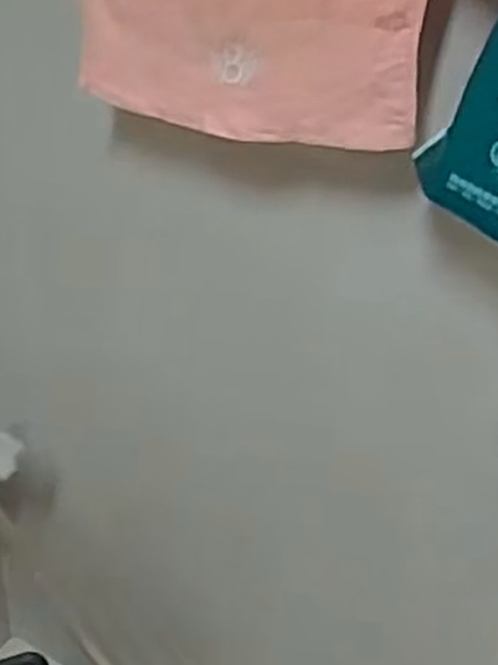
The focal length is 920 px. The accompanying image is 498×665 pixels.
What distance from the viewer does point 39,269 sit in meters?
1.257

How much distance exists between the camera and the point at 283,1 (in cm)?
77.9

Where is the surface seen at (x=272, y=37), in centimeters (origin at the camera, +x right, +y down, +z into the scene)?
(1.7, -24.7, 79.8)

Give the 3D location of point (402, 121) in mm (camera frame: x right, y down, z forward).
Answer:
(123, -170, 776)

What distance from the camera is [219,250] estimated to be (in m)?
1.119

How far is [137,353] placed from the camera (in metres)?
1.227

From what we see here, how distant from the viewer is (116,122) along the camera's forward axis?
1057mm

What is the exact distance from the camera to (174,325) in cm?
118.0

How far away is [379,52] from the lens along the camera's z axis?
29.54 inches

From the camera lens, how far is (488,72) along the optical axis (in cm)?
69.2

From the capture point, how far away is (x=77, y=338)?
4.189 ft

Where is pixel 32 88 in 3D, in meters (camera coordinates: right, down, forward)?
(-0.271, -0.302, 1.144)

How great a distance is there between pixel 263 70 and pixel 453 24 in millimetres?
161
